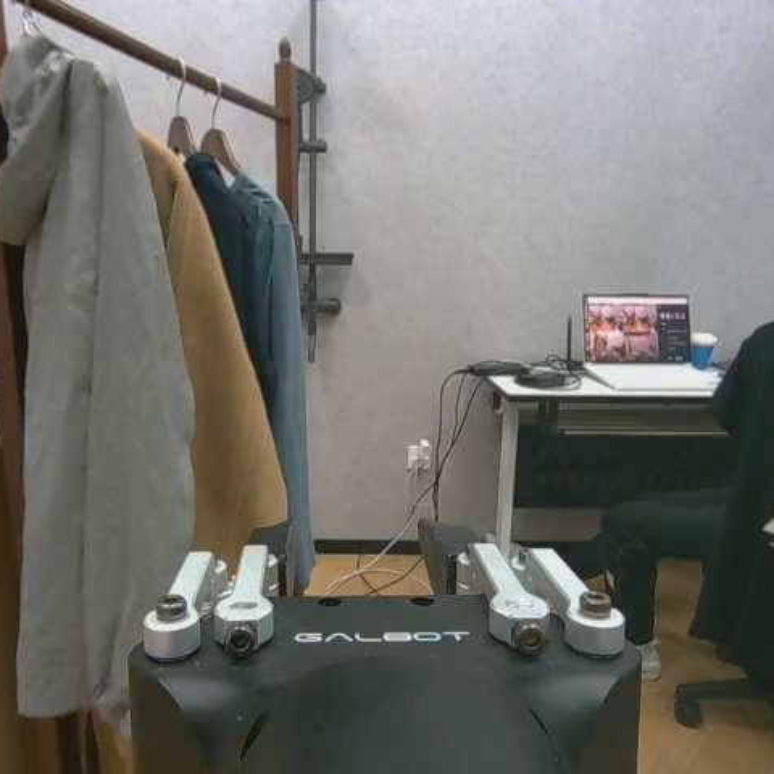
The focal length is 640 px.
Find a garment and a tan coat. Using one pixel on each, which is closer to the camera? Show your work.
Garment: pixel (108, 399), depth ~ 55.3 cm
Tan coat: pixel (237, 479), depth ~ 67.0 cm
Depths: 55.3 < 67.0
Closer to the camera: garment
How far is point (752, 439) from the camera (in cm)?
109.7
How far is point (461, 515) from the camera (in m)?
2.352
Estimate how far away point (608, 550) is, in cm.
154.1
